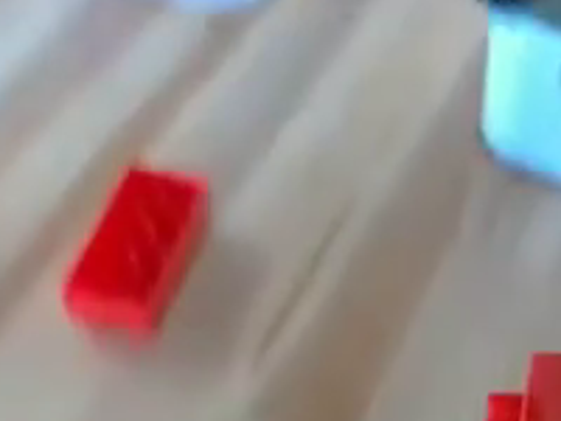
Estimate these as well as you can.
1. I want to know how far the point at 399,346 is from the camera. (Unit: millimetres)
Somewhere near 350 mm.
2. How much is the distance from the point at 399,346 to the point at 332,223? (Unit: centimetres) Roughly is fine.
Approximately 7 cm.
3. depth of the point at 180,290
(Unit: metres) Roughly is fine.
0.37 m.
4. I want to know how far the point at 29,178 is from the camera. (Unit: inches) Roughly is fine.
The point at 29,178 sits about 16 in away.
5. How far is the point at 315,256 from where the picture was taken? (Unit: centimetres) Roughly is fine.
Around 38 cm.
